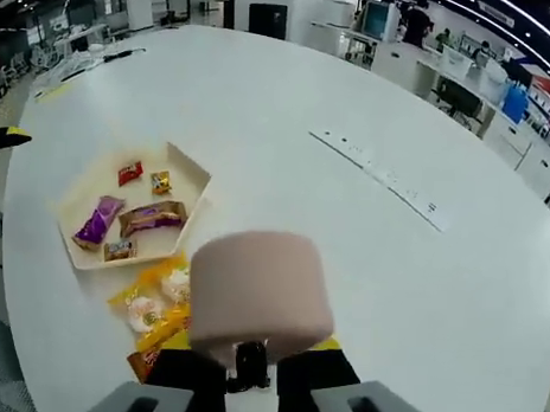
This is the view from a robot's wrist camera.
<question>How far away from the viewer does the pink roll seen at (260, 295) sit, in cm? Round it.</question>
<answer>6</answer>
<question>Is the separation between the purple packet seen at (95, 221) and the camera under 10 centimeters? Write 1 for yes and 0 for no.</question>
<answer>0</answer>
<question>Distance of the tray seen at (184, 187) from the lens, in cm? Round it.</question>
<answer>32</answer>
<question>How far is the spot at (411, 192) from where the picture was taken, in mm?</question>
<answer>379</answer>
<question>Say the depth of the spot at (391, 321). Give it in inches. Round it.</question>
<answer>9</answer>
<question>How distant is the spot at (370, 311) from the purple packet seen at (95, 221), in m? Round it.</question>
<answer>0.34</answer>
